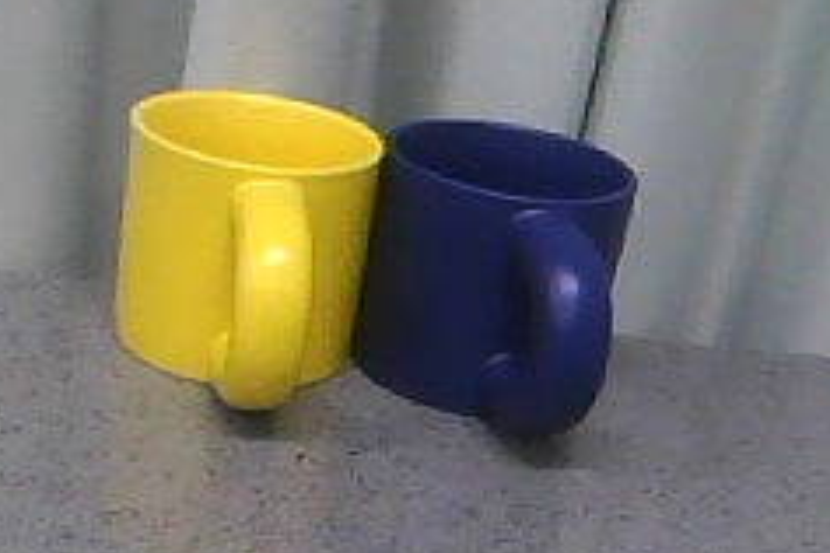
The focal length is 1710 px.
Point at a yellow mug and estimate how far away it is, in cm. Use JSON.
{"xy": [250, 183], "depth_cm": 55.9}
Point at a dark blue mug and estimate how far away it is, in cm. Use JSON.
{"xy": [502, 218], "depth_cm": 56.4}
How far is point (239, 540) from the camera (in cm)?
50.4
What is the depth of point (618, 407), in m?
0.627
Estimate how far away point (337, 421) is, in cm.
58.4
